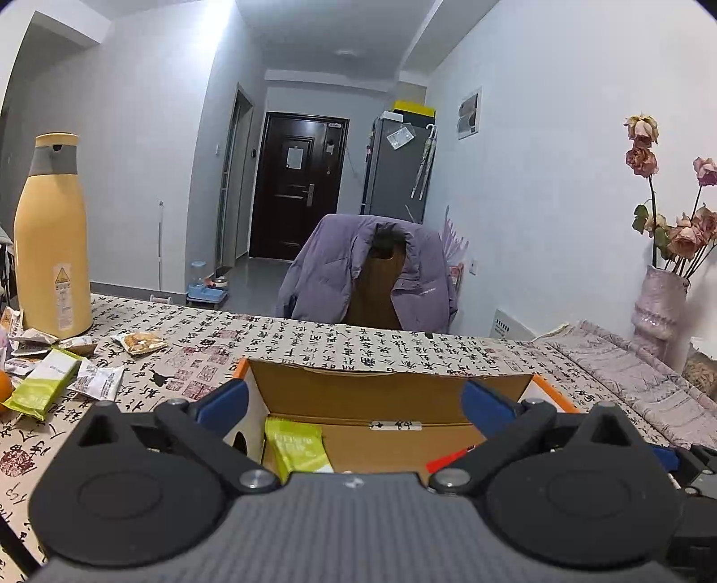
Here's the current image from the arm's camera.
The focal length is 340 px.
<question>Between the point at column 511, row 237 and the point at column 106, row 373, what's closest to the camera?</question>
<answer>point at column 106, row 373</answer>
<question>I need to know: is the point at column 441, row 63 nearer the camera than the point at column 446, row 400 is? True or false?</question>
<answer>False.</answer>
<question>Looking at this photo, what's the depth of the point at column 265, row 31, in meters? Leave out the unit.</question>
<answer>2.59</answer>
<question>For this photo, is the point at column 364, row 459 or the point at column 284, row 157 closer to the camera?</question>
<answer>point at column 364, row 459</answer>
<question>Estimate the true distance between the point at column 265, row 31 and the point at column 441, row 63. (in meters) Leave out the unit.</question>
<answer>1.86</answer>
